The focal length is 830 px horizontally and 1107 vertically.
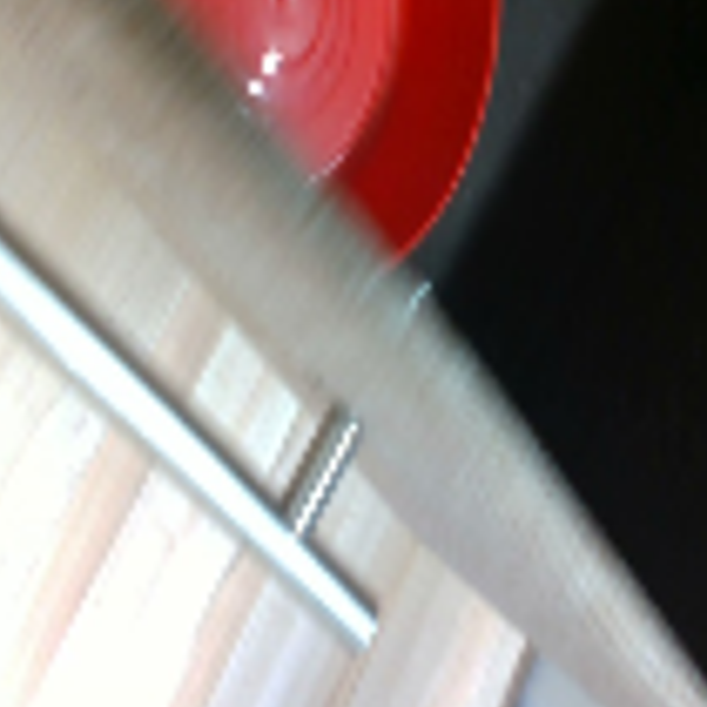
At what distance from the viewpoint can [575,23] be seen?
328mm

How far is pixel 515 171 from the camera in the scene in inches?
12.86

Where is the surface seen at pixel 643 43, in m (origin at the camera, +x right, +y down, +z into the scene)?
(0.113, -0.091, 0.325)

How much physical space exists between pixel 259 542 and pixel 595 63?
210mm

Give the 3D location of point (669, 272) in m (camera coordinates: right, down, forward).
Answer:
(0.112, -0.021, 0.293)

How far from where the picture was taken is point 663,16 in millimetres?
324

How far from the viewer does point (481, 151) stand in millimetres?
326

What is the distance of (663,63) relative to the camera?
1.048ft

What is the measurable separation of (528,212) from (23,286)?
207 mm

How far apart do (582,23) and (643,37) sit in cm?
2.4

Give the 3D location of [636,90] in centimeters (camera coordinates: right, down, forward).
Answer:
(10.9, -7.6, 32.0)

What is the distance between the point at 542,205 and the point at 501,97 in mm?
35

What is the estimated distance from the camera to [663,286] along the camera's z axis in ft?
0.961

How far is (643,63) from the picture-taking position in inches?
12.70

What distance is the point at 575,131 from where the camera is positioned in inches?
12.72

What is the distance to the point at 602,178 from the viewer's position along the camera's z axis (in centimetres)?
31.4
